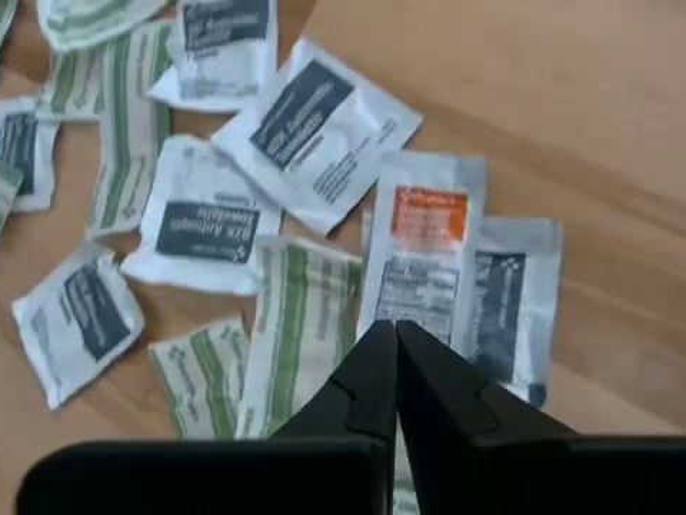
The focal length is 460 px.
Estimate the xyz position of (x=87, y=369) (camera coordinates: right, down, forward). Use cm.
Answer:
(-9.3, 4.1, 17.1)

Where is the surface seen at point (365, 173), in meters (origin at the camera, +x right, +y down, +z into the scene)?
(0.007, -0.026, 0.144)

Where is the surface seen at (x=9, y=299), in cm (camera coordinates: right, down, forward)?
(-13.8, 1.7, 19.3)

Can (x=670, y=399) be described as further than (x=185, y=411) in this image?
No

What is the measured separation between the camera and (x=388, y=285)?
133mm

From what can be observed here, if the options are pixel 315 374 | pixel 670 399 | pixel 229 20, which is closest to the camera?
pixel 670 399

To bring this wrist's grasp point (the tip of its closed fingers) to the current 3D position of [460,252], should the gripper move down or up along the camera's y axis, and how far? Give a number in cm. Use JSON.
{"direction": "up", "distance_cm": 2.0}

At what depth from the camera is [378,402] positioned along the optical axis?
0.066 m

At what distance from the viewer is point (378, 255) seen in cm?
13.6

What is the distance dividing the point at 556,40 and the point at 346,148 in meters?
0.069

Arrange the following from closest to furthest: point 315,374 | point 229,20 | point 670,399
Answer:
1. point 670,399
2. point 315,374
3. point 229,20

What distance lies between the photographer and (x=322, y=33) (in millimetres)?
159

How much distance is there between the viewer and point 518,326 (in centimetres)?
11.9

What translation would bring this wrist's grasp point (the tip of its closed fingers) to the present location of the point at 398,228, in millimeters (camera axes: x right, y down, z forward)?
(2, -27, 25)

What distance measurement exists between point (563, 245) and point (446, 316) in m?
0.037

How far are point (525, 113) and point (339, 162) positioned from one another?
2.24 inches

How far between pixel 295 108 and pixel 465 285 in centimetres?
8.2

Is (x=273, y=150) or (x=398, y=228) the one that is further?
(x=273, y=150)

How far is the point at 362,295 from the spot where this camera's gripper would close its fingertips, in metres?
0.030

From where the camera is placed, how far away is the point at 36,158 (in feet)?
0.649

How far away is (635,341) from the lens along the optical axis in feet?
0.372

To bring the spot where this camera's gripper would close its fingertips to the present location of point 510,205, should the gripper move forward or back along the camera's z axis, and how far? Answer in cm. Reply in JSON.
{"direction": "forward", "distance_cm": 2.0}

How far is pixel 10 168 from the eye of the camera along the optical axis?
0.202 metres

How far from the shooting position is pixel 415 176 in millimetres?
134

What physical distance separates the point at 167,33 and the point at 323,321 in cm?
13.0

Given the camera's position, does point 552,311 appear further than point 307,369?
No
